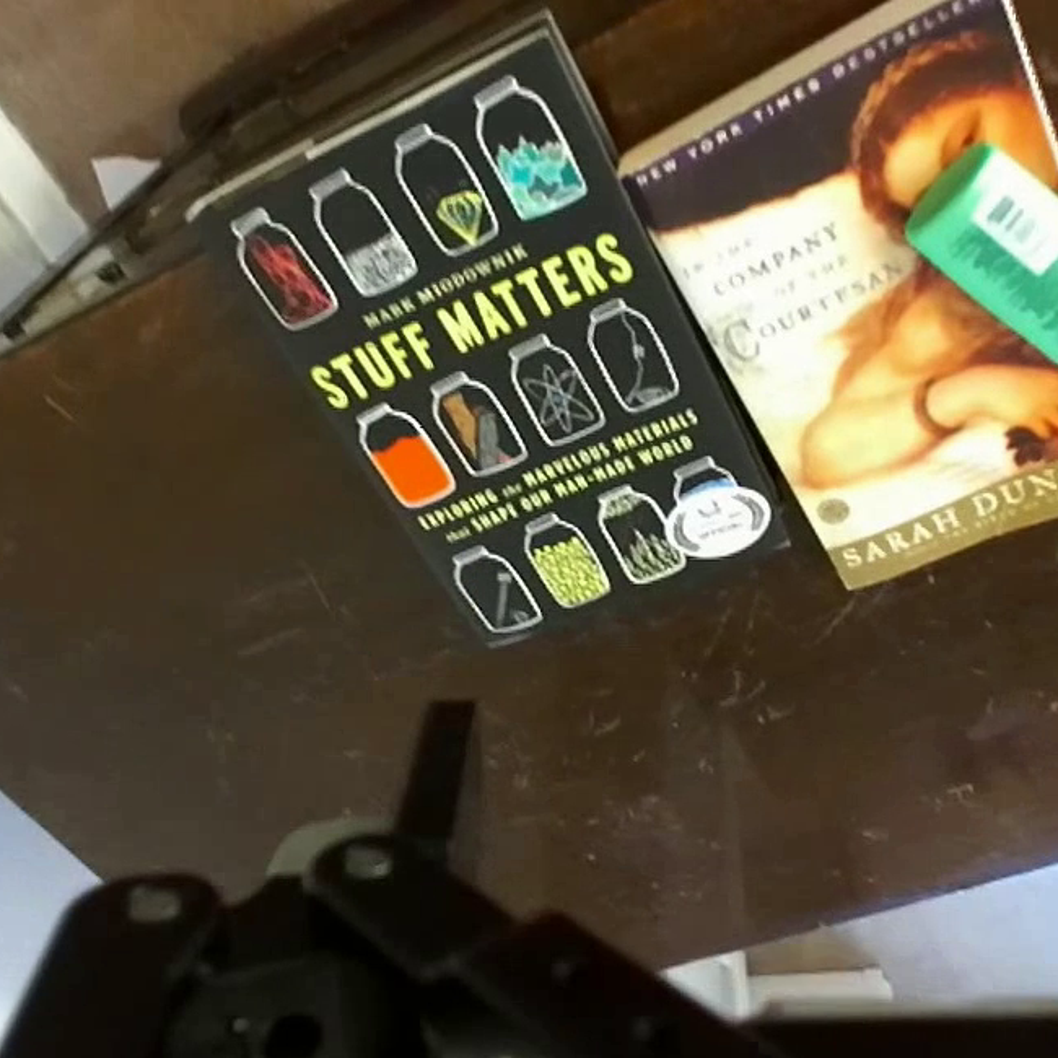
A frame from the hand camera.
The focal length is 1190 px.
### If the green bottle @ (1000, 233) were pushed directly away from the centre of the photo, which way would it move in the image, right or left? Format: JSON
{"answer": "right"}

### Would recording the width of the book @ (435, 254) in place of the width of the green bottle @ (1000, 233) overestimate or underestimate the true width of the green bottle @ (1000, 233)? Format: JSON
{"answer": "overestimate"}

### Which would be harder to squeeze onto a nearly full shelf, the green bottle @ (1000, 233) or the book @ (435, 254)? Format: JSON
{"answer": "the book"}

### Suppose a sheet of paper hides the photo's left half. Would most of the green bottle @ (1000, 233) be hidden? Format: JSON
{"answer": "no"}

